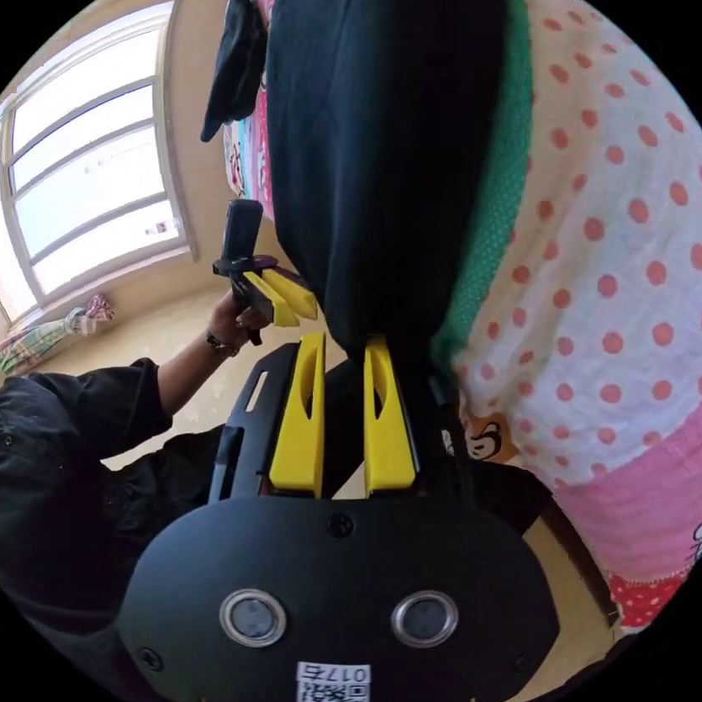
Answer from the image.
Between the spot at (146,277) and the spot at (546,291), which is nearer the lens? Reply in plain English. Pretty sure it's the spot at (546,291).
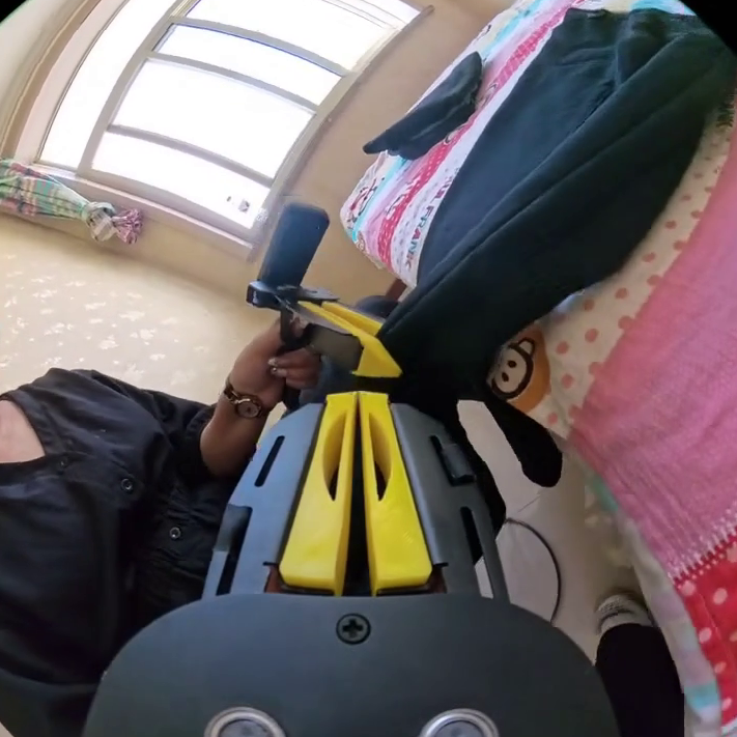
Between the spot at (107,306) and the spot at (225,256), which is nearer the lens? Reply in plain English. Pretty sure it's the spot at (107,306).
